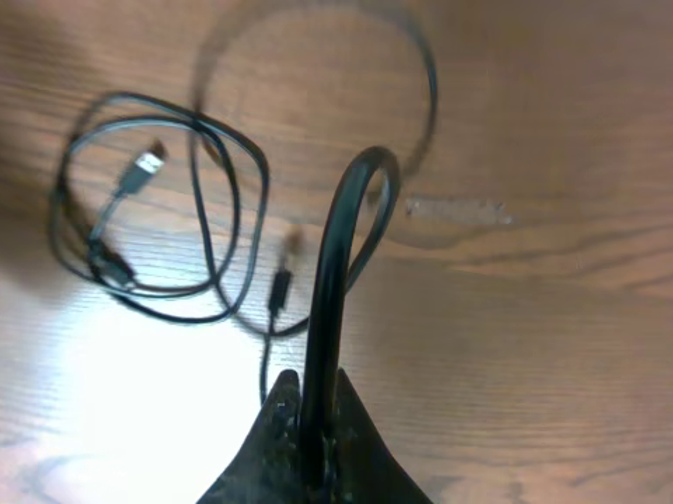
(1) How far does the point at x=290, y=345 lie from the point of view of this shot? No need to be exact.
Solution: 353 mm.
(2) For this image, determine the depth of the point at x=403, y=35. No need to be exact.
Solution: 314 mm.
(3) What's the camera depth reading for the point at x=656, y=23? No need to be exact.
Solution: 333 mm.
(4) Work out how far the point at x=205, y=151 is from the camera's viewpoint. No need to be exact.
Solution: 314 mm.
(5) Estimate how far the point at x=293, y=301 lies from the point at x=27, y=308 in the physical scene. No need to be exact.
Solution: 200 mm.
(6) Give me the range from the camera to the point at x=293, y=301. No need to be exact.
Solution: 345 mm.
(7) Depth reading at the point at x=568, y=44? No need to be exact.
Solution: 329 mm.
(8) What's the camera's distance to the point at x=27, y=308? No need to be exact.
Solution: 322 mm.
